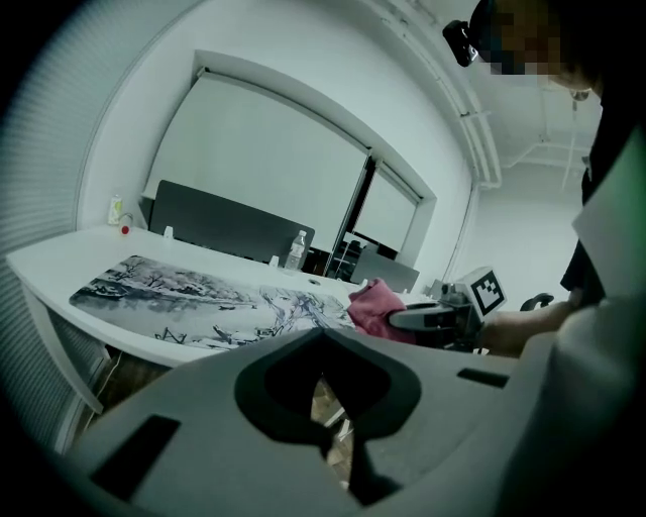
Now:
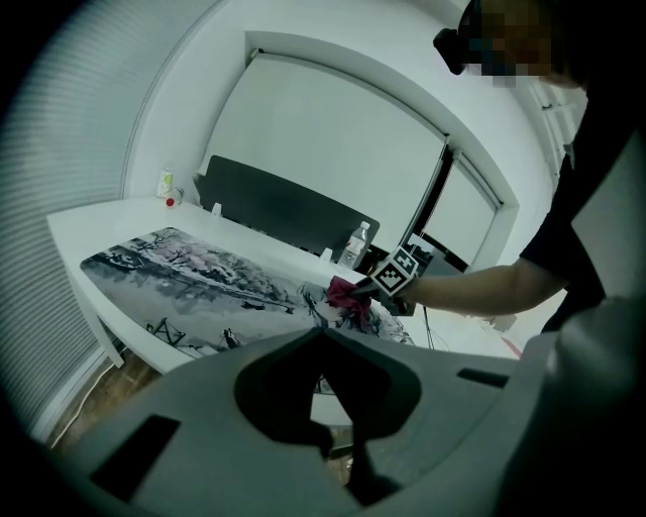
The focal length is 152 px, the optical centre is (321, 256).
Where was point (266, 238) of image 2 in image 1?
[219, 254]
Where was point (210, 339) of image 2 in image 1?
[205, 334]
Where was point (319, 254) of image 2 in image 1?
[267, 262]
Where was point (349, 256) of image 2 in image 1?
[293, 260]
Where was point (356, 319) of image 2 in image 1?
[305, 305]
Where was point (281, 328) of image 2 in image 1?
[252, 320]
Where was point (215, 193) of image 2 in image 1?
[164, 215]
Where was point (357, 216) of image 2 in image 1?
[295, 226]
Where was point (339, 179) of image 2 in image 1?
[277, 194]
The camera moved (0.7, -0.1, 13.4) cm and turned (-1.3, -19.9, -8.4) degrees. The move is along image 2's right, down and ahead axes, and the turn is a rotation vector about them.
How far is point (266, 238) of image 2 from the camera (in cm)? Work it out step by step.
Match in image 1: (219, 254)
Lens distortion: too large to triangulate
Depth by eye ≈ 62.4 cm
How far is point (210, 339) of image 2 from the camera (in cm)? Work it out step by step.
Match in image 1: (205, 334)
Lens distortion: too large to triangulate
Depth by eye ≈ 17.5 cm
